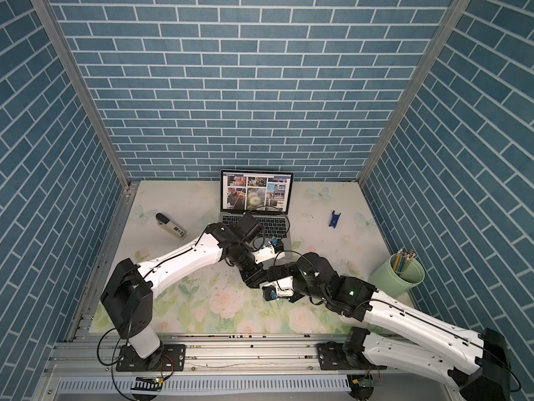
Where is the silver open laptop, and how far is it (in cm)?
(266, 194), 104.9 cm
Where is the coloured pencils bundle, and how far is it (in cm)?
(403, 258), 78.2 cm
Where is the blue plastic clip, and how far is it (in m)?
(335, 217), 1.081 m
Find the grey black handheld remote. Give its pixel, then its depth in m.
(162, 221), 1.020 m
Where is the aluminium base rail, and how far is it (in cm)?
(207, 355), 77.0 cm
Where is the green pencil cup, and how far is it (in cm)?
(386, 280), 78.0 cm
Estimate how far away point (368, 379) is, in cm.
71.2
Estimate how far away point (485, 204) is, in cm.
65.0
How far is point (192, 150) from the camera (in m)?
1.119
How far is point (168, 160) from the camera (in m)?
1.163
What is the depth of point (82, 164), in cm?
92.0
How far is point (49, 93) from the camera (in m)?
0.755
